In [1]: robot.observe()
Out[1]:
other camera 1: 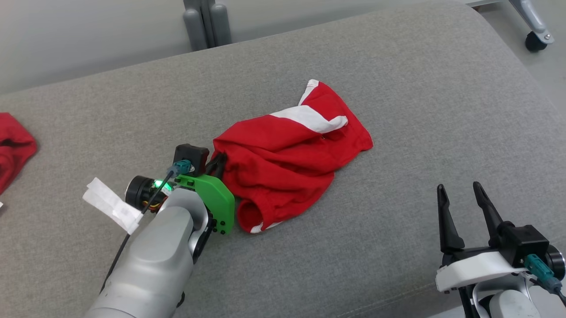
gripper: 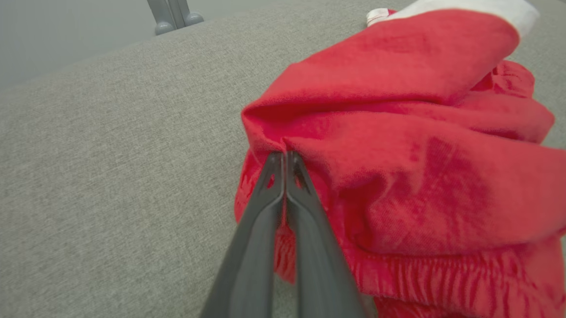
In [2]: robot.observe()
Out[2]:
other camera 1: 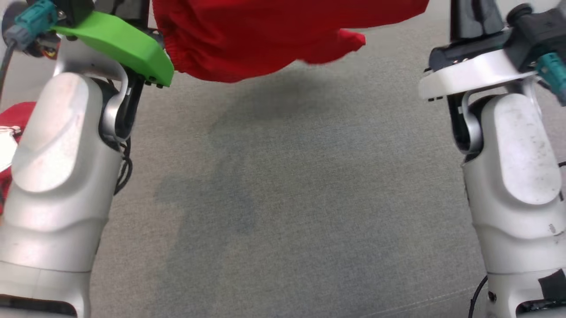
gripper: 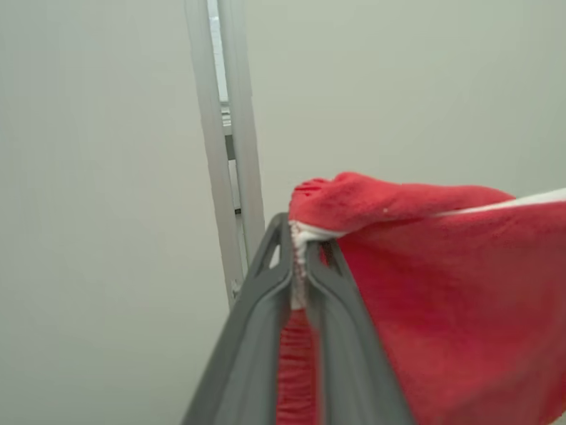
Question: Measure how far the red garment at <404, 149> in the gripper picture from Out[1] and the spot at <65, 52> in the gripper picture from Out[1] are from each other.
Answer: 60.6 cm

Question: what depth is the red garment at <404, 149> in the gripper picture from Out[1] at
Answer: 8.2 cm

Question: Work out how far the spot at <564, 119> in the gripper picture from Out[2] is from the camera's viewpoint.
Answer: 88.3 cm

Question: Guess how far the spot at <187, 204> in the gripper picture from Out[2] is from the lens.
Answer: 54.4 cm

